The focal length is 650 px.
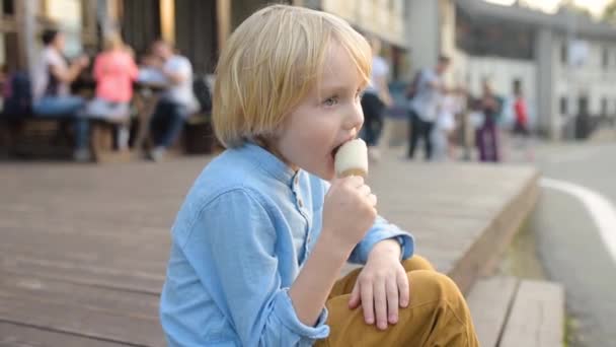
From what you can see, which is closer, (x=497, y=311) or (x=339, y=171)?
(x=339, y=171)

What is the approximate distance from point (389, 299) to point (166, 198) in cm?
337

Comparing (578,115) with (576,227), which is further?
(578,115)

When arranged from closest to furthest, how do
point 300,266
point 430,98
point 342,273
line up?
point 300,266
point 342,273
point 430,98

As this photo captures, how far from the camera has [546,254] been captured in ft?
13.2

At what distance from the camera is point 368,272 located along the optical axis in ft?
4.26

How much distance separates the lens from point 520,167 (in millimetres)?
6887

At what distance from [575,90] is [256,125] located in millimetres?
43099

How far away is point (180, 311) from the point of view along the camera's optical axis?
1.22 metres

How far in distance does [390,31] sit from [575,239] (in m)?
17.8

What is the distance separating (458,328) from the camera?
1.20 metres

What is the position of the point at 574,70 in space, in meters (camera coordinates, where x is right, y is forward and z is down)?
(14.06, 34.00, -5.42)

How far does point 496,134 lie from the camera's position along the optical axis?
10.3 m

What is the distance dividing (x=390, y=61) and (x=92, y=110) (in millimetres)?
15727

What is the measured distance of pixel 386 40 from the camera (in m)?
20.7

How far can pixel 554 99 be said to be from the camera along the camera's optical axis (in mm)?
33688

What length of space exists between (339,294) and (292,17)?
2.09 feet

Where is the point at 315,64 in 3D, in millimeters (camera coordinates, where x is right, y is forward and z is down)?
(13, 1132, -191)

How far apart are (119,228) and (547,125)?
32.8 metres

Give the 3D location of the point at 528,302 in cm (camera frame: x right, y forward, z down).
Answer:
(84, 245, 49)

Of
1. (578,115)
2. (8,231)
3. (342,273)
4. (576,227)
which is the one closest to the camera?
(342,273)

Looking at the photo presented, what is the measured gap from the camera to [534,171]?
6.60 m

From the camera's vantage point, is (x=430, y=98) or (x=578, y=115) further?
(x=578, y=115)
